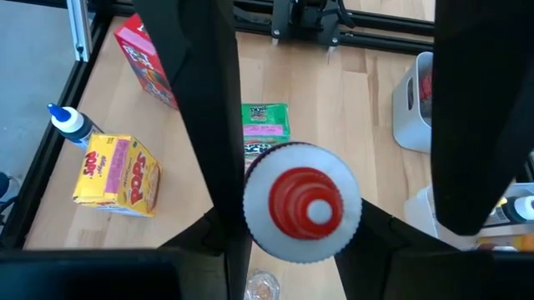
Query: Suppose a leash fixed at the camera lets a toy go as far as the red cap at 304,197 at most. Could the toy get to the blue-capped bottle at 73,123?
Result: no
Query: Suppose a lens blur is added that grows stronger with distance from the camera. Which of the red cap at 304,197 or the blue-capped bottle at 73,123 would be more blurred?
Result: the blue-capped bottle
Query: To put the blue-capped bottle at 73,123 at the image centre by turning the camera, should the camera turn left or right?
Result: left
